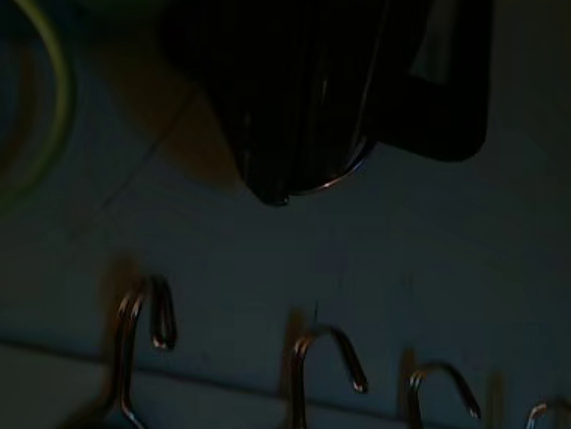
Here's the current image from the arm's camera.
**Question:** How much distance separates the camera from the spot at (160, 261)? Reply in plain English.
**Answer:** Roughly 11.2 centimetres from the viewpoint.

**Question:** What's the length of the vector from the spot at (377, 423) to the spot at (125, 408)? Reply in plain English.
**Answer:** About 6.8 centimetres apart.

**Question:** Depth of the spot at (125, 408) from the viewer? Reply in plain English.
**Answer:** Maybe 10.2 centimetres.

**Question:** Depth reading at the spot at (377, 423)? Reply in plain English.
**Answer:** 14.4 centimetres.

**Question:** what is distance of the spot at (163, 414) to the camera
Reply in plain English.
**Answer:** Depth: 10.7 centimetres.

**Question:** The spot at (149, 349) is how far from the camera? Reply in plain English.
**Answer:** 10.8 centimetres.

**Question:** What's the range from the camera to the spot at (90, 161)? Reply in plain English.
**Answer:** Depth: 10.6 centimetres.

